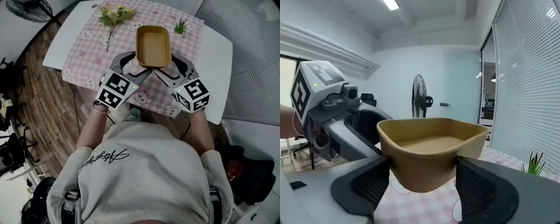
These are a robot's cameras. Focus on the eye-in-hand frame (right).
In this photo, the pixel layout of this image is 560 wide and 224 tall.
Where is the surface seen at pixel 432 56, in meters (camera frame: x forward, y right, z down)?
(2.368, 0.298, -1.366)

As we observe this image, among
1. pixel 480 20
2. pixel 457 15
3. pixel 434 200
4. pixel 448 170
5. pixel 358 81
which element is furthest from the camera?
pixel 358 81

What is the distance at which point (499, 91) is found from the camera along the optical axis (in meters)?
1.184

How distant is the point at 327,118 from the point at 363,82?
11.256ft

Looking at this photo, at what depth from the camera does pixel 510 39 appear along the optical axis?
0.793m

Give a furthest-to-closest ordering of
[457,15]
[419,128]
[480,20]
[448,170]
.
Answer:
[457,15] → [480,20] → [419,128] → [448,170]

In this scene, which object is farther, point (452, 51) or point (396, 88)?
point (396, 88)

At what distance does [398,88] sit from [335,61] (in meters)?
1.785

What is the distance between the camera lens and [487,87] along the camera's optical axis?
2.096 meters

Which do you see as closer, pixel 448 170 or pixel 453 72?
pixel 448 170

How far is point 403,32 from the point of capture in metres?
2.608

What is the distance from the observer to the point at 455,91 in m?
2.272

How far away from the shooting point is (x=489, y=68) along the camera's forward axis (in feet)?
6.701

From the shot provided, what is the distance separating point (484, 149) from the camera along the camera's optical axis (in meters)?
0.521

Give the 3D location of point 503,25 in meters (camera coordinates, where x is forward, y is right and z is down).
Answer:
(0.867, 1.080, -1.098)

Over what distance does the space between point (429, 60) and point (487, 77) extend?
4.765 feet

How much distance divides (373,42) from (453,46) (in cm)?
255.6

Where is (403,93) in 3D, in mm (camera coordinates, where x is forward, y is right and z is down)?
(2671, -443, -484)

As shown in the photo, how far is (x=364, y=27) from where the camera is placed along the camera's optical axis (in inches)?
94.39

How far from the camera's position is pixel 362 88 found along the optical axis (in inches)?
116.20

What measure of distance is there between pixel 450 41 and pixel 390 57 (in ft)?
5.686

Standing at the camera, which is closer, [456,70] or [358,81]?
[456,70]

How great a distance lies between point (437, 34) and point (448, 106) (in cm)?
190.4
